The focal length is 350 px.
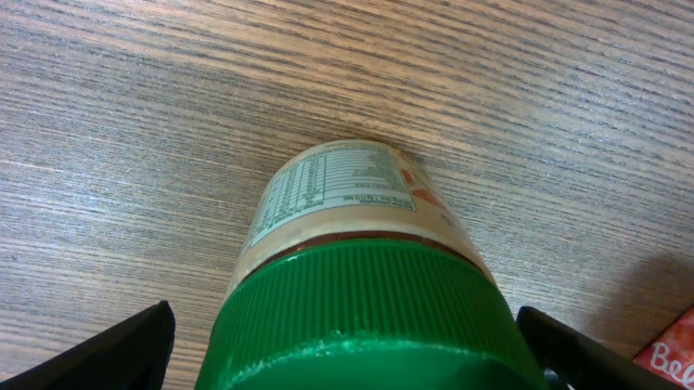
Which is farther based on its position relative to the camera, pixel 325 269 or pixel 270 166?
pixel 270 166

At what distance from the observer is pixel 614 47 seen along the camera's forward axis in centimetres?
10.9

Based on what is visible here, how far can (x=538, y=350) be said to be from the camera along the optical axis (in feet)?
0.271

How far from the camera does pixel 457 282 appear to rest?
0.062 meters

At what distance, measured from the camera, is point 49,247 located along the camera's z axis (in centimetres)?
13.7

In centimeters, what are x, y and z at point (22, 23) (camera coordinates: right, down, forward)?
(-9.3, -5.0, 10.1)

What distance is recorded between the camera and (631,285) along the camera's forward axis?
0.512 ft

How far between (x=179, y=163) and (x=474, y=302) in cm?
10.6

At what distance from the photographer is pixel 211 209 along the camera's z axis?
0.131 m

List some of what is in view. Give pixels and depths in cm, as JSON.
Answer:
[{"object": "ribbed green lid", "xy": [363, 315], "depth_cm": 5.2}, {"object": "jar", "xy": [345, 211], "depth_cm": 7.3}]

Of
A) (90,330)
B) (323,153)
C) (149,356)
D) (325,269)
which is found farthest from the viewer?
(90,330)

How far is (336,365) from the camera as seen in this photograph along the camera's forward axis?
0.050 m

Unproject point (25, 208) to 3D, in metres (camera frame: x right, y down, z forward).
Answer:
(-0.118, 0.005, 0.129)

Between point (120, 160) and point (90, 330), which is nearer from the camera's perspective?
point (120, 160)

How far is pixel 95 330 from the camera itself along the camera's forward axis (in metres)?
0.158

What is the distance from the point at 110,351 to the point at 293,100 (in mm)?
82

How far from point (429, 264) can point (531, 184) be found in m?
0.089

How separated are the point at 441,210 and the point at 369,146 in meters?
0.035
